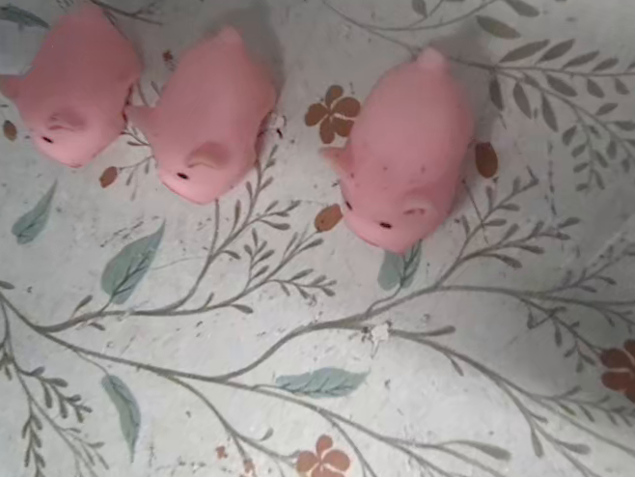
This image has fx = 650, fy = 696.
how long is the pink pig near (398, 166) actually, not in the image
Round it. The true length of the pink pig near (398, 166), not its pixel size, is 0.04 meters.
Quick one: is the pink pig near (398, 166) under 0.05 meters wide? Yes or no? Yes
